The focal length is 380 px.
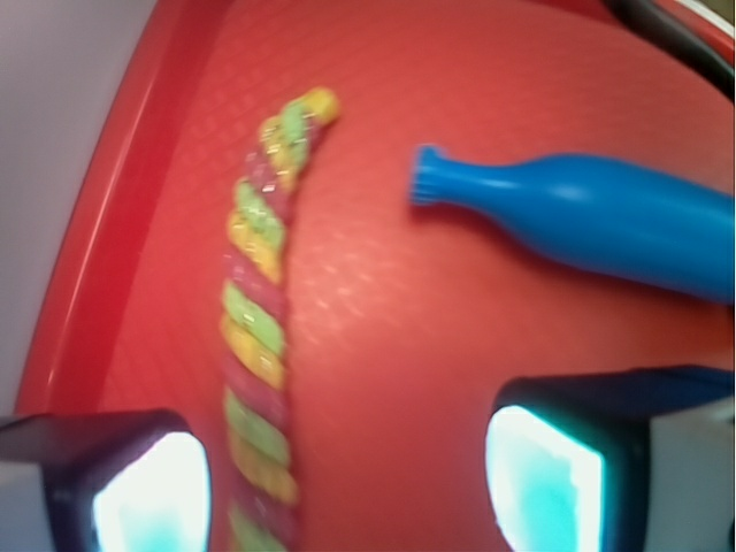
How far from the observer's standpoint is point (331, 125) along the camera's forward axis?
0.133m

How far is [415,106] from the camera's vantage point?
0.133 meters

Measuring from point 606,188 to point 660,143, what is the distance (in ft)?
0.201

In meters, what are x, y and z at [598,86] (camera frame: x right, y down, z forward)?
(0.092, -0.072, 0.132)

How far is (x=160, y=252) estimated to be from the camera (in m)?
0.129

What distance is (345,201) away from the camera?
12.9 cm

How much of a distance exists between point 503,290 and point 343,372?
5.9 centimetres

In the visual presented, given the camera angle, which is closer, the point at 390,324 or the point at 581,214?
the point at 581,214

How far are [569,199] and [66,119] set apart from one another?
0.152m

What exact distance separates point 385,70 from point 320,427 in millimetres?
126

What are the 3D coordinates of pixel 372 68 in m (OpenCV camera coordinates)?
(0.008, -0.077, 0.135)

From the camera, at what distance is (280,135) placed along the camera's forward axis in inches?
4.66

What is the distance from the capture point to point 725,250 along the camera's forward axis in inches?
3.67

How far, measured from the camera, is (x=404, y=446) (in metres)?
0.119

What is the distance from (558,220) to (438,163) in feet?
0.119

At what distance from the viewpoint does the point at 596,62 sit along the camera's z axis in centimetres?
13.3

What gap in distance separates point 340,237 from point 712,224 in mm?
107

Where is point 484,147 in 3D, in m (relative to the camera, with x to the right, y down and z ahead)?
(0.047, -0.047, 0.130)

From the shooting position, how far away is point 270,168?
117 millimetres

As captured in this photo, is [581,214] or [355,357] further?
[355,357]

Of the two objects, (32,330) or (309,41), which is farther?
(309,41)
